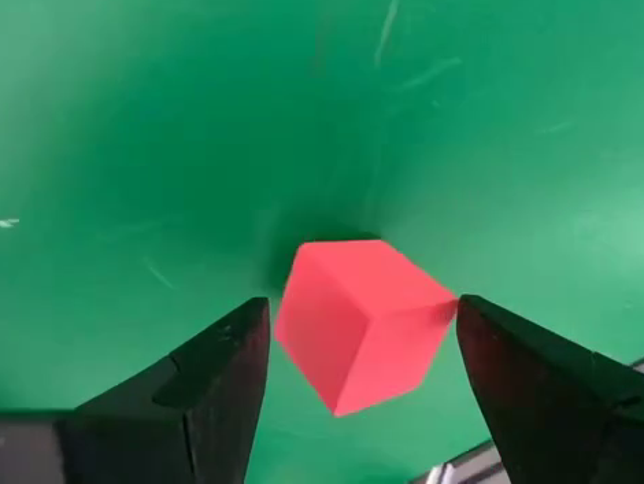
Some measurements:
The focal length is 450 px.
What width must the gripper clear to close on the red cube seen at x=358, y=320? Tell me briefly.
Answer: Close to 3.9cm.
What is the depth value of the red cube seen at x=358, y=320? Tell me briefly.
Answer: The depth is 8.7cm.
